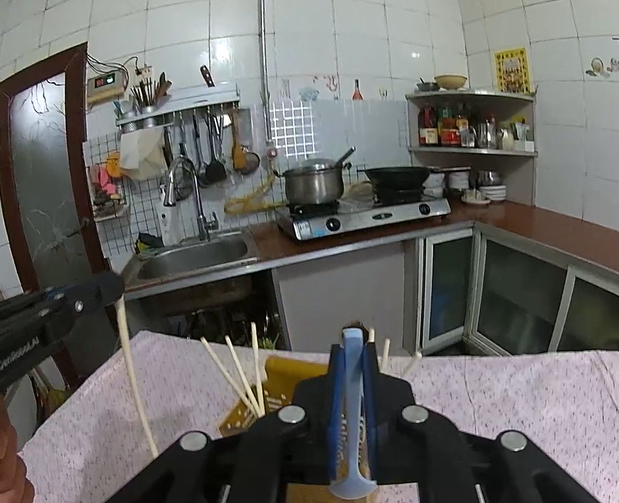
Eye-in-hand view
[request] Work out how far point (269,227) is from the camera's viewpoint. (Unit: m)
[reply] 1.530
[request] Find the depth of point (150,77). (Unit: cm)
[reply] 121.8
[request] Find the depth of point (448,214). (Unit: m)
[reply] 1.426
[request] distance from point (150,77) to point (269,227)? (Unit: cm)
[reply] 96.9
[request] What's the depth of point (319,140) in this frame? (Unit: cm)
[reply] 161.7
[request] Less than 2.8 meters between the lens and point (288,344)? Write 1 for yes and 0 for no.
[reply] 1
